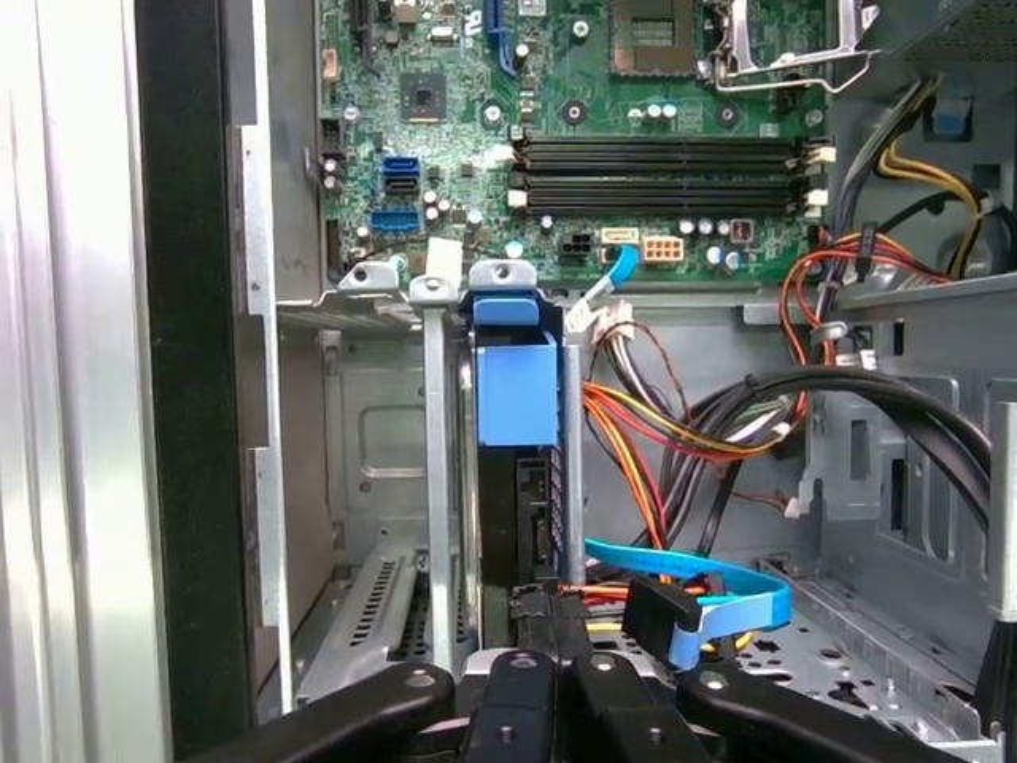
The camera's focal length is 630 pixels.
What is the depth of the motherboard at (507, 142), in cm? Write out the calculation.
Actual span ≈ 23.2 cm
Edges: (321, 142), (822, 142)
Span in the image = 822 - 321 = 501 px
Distance from the camera = focal length · actual span / span in the image = 630 · 23.2 / 501 = 29.2 cm
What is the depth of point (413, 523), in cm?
31.6
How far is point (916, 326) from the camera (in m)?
0.246
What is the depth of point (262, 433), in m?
0.152
